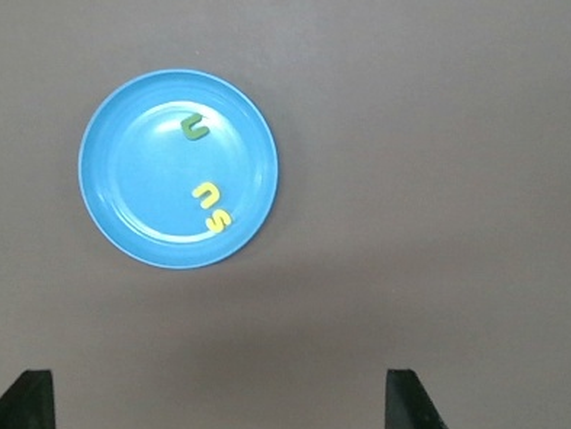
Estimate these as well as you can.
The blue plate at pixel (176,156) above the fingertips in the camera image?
Yes.
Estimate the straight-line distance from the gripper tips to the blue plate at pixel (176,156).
About 42.5 cm.
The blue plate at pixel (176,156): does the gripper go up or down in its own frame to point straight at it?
Up.
